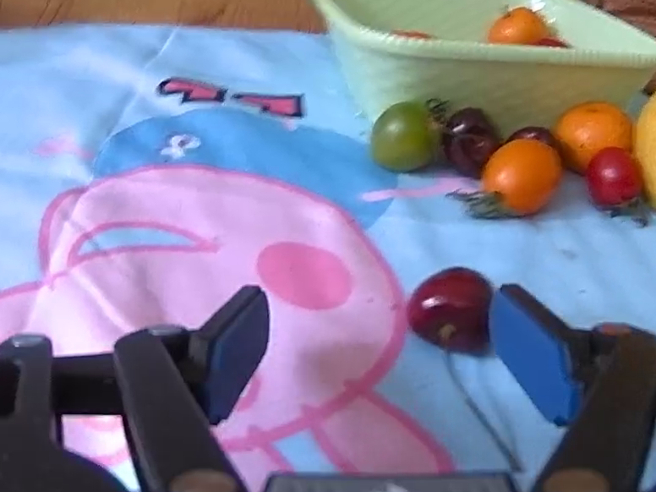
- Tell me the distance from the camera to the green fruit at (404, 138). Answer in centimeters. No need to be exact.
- 26 cm
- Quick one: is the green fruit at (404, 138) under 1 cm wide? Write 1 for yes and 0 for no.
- 0
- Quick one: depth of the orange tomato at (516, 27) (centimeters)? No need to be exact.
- 39 cm
